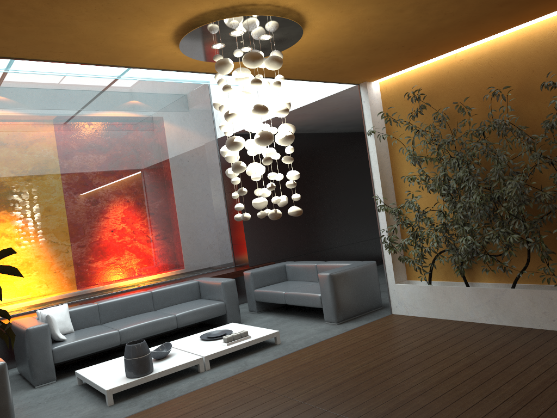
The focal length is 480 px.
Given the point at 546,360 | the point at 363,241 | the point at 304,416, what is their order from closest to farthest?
the point at 304,416 < the point at 546,360 < the point at 363,241

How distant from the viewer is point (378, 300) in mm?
6573

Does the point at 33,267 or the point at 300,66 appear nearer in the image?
the point at 300,66

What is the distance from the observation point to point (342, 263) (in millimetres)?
6854

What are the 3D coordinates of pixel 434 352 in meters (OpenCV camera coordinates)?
(1.46, 1.35, 4.52)

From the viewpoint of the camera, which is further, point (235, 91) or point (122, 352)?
point (235, 91)

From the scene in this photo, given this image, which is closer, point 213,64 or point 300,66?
point 213,64

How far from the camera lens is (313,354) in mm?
5004

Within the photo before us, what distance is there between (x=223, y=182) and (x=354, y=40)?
4.95 m

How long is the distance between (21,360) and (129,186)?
3195 mm

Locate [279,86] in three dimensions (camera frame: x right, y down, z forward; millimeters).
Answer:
(11, -952, 3762)

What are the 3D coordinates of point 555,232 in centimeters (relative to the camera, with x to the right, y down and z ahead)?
(276, 24, 480)

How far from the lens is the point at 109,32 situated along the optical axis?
3.52 meters

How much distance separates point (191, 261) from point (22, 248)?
8.78ft

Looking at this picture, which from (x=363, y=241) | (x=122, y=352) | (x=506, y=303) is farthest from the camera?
(x=363, y=241)

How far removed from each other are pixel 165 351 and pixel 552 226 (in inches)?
166

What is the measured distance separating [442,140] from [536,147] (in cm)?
100

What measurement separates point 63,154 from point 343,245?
5.64 m

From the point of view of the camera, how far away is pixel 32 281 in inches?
271

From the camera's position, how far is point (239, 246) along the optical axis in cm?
879

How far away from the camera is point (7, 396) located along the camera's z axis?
12.5 feet

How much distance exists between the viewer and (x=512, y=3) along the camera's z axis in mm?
4107

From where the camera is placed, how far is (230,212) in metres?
8.89
